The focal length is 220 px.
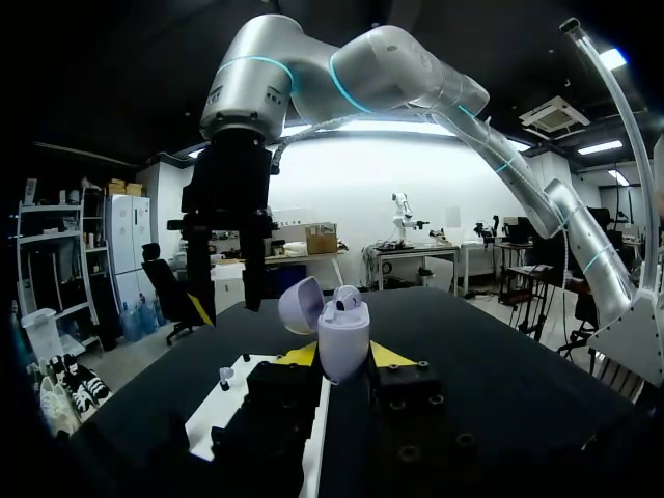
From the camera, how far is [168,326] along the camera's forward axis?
212.7 centimetres

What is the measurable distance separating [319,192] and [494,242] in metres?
2.59

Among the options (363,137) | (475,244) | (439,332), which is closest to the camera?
(439,332)

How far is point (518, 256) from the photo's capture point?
2.63 metres

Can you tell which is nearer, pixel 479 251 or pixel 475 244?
pixel 475 244

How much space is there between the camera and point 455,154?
3050 mm

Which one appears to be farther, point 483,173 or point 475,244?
point 483,173

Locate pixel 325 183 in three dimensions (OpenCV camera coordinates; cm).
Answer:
(-32.2, -114.5, 305.7)

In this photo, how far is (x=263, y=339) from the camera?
1.306 ft

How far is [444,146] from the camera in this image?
9.984ft

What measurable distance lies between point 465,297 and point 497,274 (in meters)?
0.98

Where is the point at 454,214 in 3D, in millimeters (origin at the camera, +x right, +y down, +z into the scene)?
(1454, -637, 2663)

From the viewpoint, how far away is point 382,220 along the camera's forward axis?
311.4 centimetres

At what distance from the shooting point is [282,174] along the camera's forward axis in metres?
3.03

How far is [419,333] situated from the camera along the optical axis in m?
0.39

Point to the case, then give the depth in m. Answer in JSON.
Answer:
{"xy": [344, 340], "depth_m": 0.096}

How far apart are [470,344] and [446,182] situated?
339.3 cm

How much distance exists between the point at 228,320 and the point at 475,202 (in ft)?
12.28
